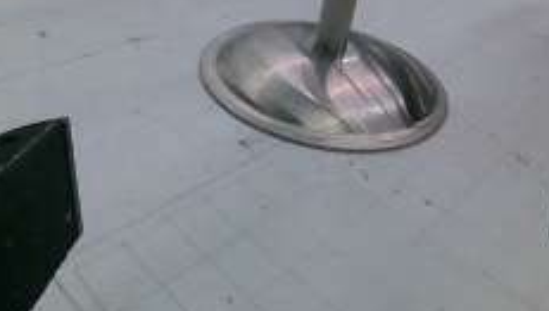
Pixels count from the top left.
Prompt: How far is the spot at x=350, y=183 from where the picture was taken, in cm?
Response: 23.9 cm from the camera.

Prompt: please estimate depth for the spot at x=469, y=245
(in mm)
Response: Its depth is about 219 mm.

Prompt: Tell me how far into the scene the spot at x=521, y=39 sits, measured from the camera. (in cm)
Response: Somewhere near 41.9 cm.

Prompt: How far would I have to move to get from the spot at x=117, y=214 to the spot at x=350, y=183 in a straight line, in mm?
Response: I'd say 103 mm.

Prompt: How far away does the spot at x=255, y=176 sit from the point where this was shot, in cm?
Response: Around 23.3 cm.

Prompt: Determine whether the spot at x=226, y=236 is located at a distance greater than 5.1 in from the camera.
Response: Yes

